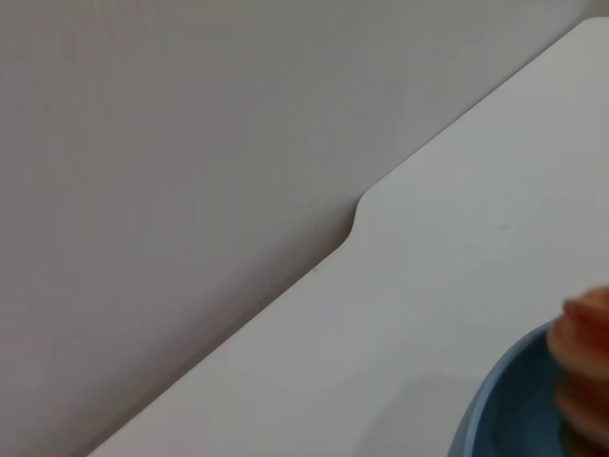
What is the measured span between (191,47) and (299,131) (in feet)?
0.34

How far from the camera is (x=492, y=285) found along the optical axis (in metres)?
0.39

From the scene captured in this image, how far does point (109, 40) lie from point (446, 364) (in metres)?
0.26

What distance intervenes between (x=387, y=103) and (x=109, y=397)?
0.27 metres

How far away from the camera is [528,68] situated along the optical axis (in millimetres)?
560

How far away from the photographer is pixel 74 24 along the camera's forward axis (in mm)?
230

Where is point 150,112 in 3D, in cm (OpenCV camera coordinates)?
(-7.0, -5.6, 27.5)

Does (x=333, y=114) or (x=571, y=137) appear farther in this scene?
(x=571, y=137)

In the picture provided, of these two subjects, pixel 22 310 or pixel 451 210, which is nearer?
pixel 22 310

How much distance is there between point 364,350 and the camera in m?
0.36

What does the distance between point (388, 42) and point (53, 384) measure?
29.1 centimetres

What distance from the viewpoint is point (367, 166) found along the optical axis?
442 millimetres

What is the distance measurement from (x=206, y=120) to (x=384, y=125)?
172mm

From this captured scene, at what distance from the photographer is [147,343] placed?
35.4 cm

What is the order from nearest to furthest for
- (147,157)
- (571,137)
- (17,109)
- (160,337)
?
(17,109) < (147,157) < (160,337) < (571,137)

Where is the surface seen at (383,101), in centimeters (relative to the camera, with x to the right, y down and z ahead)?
(6.0, -9.3, 41.4)

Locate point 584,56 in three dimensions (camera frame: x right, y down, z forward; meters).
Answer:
(0.278, -0.169, 0.567)

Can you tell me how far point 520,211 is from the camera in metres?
0.43

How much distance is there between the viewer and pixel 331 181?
0.41 metres

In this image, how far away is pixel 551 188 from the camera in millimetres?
447

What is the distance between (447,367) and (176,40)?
23.7cm

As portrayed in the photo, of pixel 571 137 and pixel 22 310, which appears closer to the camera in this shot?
pixel 22 310

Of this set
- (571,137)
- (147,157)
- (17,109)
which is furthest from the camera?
(571,137)
